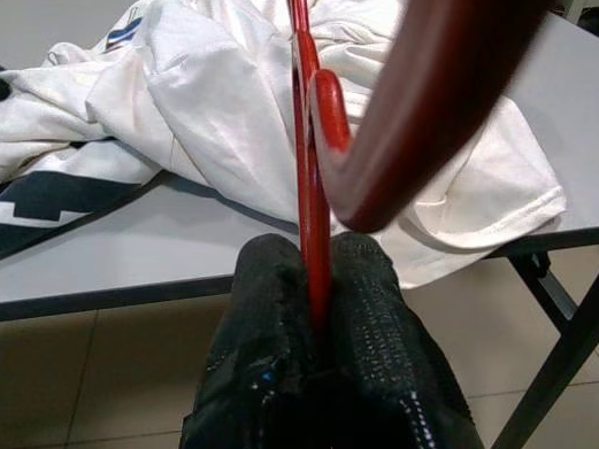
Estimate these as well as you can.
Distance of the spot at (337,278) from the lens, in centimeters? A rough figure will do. 7 cm
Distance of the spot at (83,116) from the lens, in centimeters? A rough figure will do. 29 cm
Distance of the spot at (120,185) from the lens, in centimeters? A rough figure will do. 29 cm
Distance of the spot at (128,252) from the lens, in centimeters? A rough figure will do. 27 cm
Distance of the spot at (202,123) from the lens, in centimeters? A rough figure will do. 28 cm
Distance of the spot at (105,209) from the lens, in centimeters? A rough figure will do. 29 cm
